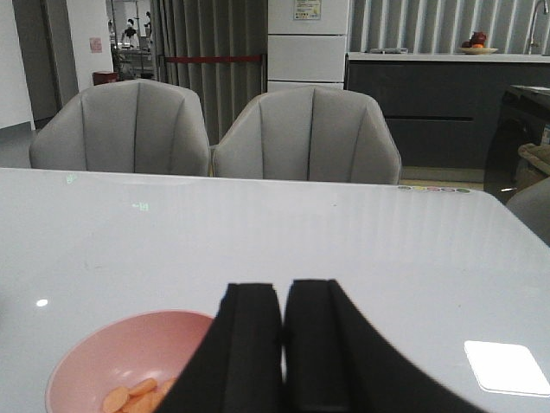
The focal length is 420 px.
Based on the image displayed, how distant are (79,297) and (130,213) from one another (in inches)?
9.81

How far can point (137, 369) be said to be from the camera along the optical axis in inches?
14.25

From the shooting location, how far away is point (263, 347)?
0.09 m

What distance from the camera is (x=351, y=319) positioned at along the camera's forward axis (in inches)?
3.57

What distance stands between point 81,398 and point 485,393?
1.051ft

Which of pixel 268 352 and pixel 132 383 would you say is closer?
pixel 268 352

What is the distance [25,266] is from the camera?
54.8cm

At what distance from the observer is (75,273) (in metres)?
0.53

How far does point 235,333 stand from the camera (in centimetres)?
8.9

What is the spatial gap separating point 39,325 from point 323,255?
33.9cm

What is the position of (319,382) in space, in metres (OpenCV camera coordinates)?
(0.008, 0.032, 0.080)

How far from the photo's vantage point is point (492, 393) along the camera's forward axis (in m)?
0.36

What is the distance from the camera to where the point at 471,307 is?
470mm

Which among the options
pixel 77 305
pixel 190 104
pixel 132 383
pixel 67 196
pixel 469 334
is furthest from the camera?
pixel 190 104

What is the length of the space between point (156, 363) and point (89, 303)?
14.9cm

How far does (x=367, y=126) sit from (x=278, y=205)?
1.415 feet

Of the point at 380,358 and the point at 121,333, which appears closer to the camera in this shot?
the point at 380,358

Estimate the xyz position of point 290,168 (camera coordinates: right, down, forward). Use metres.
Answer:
(0.044, -0.104, 1.155)

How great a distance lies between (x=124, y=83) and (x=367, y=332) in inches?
49.70

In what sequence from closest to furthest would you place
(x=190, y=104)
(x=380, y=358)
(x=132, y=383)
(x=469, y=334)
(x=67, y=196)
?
(x=380, y=358), (x=132, y=383), (x=469, y=334), (x=67, y=196), (x=190, y=104)

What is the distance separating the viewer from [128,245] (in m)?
0.60

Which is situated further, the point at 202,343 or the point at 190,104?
the point at 190,104

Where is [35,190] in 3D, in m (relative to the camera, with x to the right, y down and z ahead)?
(-0.456, -0.030, 0.817)
